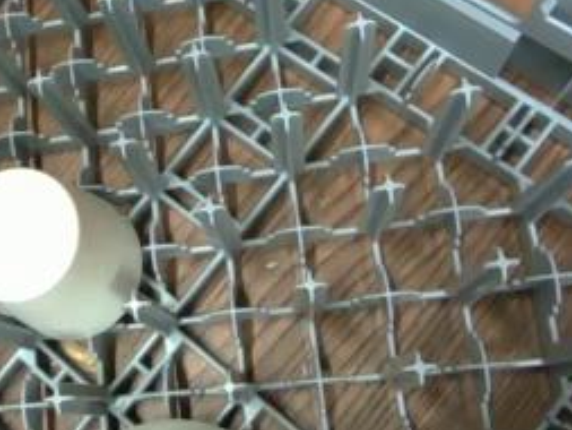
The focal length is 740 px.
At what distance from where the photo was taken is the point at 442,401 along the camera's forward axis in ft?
1.246

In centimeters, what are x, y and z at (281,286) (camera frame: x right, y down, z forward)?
(-0.4, 3.8, 40.1)

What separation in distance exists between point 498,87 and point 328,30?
0.092m

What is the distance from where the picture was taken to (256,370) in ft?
1.271

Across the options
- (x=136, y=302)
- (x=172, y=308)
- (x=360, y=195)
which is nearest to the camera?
(x=136, y=302)

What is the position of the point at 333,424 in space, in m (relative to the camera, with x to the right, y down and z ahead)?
(0.022, 0.105, 0.379)

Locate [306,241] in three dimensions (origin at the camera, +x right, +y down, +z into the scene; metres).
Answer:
(0.009, 0.014, 0.401)

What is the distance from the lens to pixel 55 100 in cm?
36.4

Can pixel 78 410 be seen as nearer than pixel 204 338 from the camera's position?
Yes

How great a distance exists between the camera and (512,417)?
0.376 meters

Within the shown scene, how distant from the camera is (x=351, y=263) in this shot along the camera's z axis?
403 millimetres

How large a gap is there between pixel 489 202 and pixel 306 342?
0.117m

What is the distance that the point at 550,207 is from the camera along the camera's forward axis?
0.370 metres

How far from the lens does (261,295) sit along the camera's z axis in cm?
39.8

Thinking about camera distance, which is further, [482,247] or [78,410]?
[482,247]

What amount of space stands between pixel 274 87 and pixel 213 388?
167mm

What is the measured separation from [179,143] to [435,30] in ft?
0.470

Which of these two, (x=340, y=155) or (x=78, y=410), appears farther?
(x=340, y=155)

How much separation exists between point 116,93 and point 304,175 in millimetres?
117

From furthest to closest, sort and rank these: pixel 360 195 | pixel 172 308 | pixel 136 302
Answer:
pixel 360 195
pixel 172 308
pixel 136 302

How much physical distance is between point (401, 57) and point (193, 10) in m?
0.119

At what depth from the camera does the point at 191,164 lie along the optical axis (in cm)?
40.6

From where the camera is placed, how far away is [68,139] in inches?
15.92
